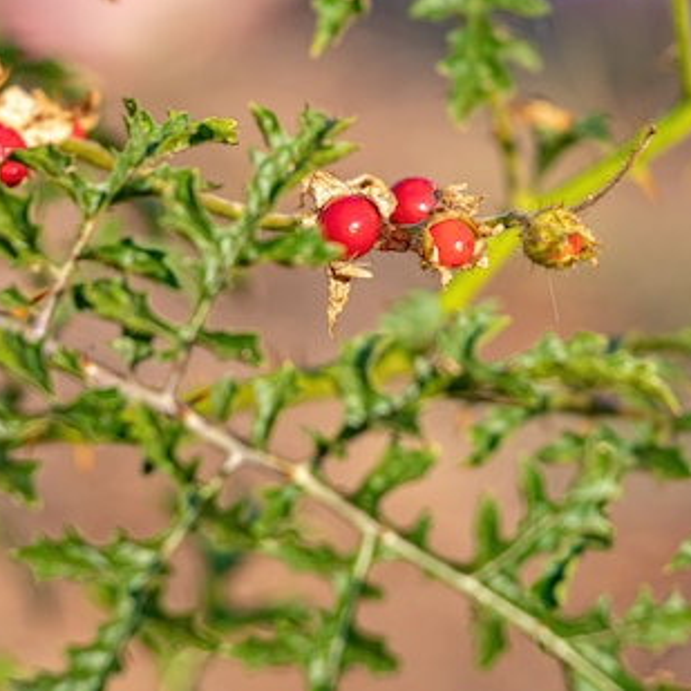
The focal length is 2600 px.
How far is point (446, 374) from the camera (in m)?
0.511
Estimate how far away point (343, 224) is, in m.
0.510
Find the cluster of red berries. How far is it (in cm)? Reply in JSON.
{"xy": [403, 224], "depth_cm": 52.1}
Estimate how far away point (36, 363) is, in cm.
48.5
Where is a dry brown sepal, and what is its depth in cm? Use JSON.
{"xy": [27, 108], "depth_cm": 54.7}
